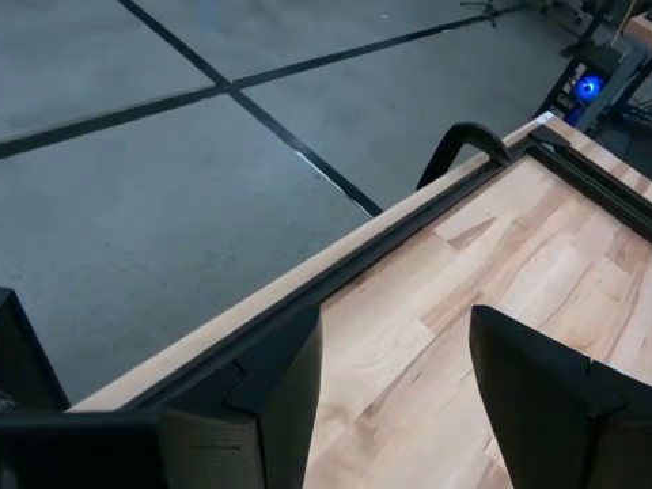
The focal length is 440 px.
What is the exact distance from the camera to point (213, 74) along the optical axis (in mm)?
2113

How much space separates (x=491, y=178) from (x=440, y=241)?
0.175 metres

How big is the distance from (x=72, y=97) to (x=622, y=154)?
8.768ft

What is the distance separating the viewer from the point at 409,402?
368 millimetres

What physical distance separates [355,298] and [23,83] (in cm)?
189.9

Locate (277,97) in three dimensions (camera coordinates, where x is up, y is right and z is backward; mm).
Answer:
(702, -226, -2120)

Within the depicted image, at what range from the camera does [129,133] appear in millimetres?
1720

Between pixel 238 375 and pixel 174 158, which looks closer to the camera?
pixel 238 375

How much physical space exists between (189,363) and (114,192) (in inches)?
53.79

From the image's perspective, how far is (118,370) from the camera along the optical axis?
3.812 ft

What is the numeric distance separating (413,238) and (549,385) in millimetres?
437

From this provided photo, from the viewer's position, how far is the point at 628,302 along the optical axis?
519 mm

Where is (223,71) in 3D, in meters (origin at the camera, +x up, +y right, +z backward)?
(0.827, -0.485, -2.140)

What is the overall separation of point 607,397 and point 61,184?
1710 millimetres

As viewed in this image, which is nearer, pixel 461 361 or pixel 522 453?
pixel 522 453

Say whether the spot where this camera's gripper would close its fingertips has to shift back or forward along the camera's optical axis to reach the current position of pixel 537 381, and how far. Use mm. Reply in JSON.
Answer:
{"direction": "back", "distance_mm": 38}

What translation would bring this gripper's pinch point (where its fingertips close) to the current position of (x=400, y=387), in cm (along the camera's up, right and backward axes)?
(-10.4, 4.7, -26.6)

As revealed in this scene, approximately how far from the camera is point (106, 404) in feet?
0.999

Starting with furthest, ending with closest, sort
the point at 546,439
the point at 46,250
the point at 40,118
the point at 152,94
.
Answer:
the point at 152,94 → the point at 40,118 → the point at 46,250 → the point at 546,439

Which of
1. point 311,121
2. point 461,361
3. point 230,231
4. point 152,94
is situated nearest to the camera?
point 461,361

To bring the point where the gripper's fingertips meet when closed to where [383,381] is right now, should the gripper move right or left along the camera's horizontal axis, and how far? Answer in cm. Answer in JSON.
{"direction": "right", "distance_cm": 3.3}

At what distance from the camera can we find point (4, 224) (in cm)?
135.4

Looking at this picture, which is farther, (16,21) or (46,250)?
(16,21)

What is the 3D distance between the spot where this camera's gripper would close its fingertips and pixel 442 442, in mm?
293

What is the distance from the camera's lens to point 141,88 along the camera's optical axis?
190.6 centimetres

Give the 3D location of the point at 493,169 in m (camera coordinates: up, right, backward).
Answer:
(0.108, 0.240, -0.613)

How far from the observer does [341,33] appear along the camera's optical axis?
8.970 ft
